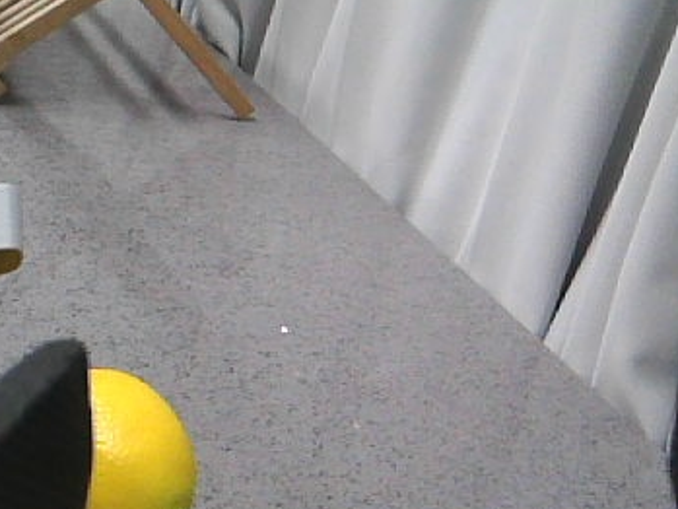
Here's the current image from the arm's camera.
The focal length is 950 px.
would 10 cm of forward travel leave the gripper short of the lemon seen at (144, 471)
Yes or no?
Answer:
yes
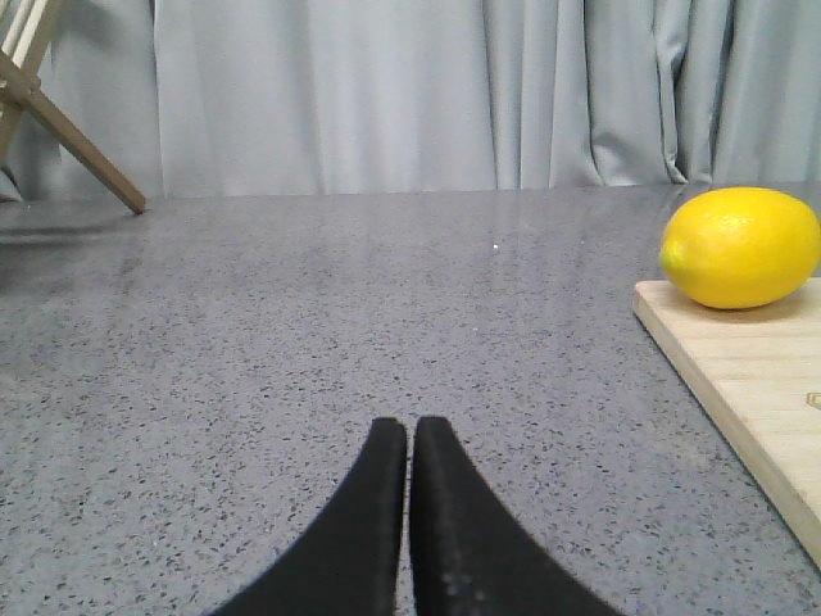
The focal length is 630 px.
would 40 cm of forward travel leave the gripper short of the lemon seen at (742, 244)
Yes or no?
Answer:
no
